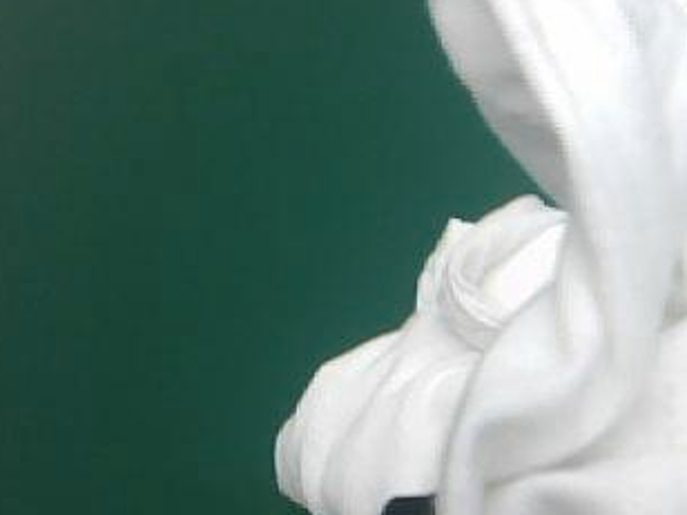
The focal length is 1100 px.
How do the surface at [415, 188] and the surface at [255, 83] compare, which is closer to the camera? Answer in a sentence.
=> Between the surface at [415, 188] and the surface at [255, 83], the one more in the foreground is the surface at [415, 188].
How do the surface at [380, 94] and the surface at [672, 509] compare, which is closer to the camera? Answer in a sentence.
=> Between the surface at [380, 94] and the surface at [672, 509], the one more in the foreground is the surface at [672, 509].
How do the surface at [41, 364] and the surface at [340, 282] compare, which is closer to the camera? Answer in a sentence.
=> Between the surface at [41, 364] and the surface at [340, 282], the one more in the foreground is the surface at [340, 282].
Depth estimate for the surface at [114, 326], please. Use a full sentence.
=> The distance from the camera to the surface at [114, 326] comes out to 44.0 cm.
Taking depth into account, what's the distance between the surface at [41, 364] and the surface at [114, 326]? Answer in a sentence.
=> The distance separating the surface at [41, 364] and the surface at [114, 326] is roughly 3.8 cm.
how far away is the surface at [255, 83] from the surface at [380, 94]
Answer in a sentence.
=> The estimated distance from the surface at [255, 83] to the surface at [380, 94] is 6.8 cm.
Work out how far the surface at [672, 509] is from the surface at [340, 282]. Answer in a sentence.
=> The straight-line distance between the surface at [672, 509] and the surface at [340, 282] is 28.3 cm.
